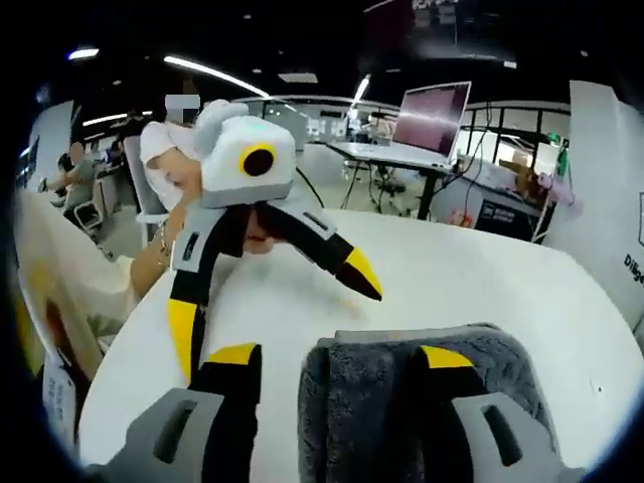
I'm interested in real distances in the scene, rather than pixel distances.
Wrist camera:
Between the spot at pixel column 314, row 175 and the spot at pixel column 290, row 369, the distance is 3.54m.
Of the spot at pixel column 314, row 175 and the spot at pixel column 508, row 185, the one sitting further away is the spot at pixel column 314, row 175.
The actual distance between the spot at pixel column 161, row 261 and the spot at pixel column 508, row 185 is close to 2.58m.
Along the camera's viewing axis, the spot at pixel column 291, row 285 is 0.22m out.
